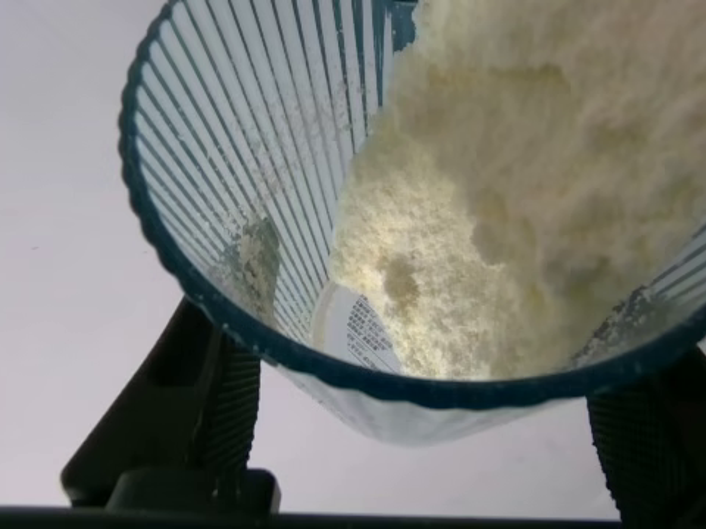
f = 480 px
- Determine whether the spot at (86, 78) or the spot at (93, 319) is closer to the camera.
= spot at (86, 78)
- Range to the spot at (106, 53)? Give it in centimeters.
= 32.0
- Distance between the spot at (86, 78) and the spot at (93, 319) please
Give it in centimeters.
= 19.9
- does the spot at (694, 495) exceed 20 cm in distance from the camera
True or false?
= false
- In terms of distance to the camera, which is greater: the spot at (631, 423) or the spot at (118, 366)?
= spot at (118, 366)
